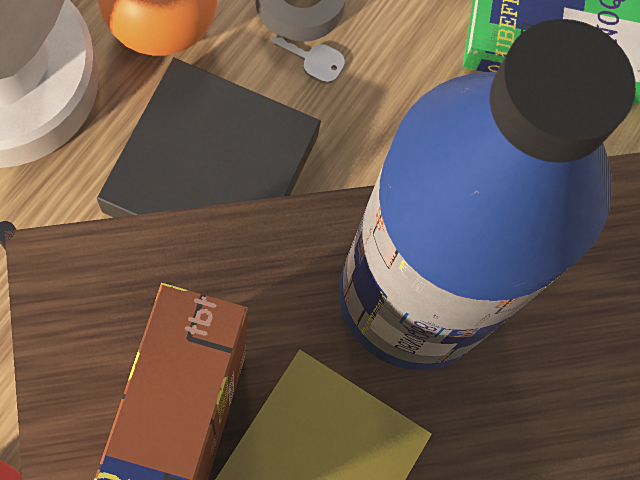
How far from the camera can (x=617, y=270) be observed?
40.9 centimetres

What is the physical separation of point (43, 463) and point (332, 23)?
0.38 m

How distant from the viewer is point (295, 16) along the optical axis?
0.64m

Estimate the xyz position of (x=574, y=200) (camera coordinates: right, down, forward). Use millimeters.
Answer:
(64, -10, 244)

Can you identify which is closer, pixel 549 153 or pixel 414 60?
pixel 549 153

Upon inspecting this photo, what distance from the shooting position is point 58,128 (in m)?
0.59

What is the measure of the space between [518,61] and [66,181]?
44.6 centimetres

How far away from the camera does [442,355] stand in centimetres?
36.1

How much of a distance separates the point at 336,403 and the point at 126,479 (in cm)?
7.8

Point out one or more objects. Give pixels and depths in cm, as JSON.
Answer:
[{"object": "bottle", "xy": [487, 196], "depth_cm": 24.2}]

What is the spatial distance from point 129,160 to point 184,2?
0.334 feet

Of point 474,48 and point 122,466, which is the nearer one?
point 122,466

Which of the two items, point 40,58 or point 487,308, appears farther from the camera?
point 40,58

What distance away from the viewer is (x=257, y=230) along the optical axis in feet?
1.32

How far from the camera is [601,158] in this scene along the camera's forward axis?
0.818 feet

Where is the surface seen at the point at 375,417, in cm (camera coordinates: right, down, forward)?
(1.9, 6.0, 32.9)

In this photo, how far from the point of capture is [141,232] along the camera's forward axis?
15.61 inches

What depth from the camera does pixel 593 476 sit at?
382 mm
